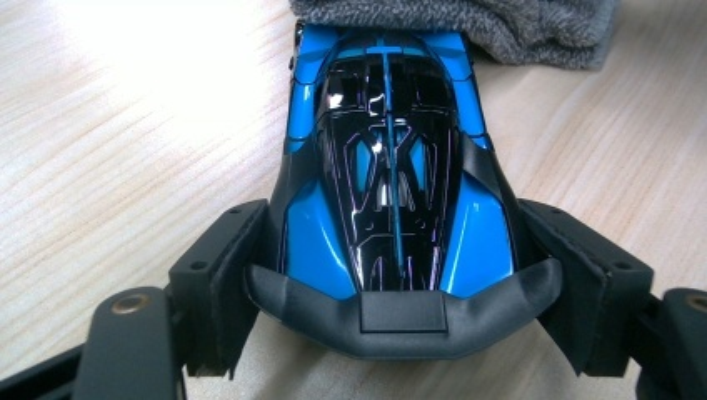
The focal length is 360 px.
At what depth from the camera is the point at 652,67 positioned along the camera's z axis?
157 millimetres

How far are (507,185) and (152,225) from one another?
0.369 feet

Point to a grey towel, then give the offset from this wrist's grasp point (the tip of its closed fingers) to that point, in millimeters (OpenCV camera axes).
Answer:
(466, 25), offset (34, -75, 25)

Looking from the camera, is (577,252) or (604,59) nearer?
(577,252)

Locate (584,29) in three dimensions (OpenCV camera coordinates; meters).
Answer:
(0.095, -0.071, 0.148)

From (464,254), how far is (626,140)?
0.324 feet

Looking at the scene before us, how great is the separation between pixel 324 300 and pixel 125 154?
11.8 cm

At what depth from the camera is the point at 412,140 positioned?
0.09m

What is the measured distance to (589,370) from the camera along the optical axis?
0.07 meters

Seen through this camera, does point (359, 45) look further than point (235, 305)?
Yes

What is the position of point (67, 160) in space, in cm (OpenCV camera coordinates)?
(-11.3, -1.6, 14.1)

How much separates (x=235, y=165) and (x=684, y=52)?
0.20 meters

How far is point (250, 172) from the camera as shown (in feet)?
0.44

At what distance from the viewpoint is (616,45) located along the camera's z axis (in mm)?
166

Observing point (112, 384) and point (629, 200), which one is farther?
point (629, 200)

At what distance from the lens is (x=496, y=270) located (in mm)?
77

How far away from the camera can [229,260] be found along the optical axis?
6.8 centimetres

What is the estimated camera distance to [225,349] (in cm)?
6.7
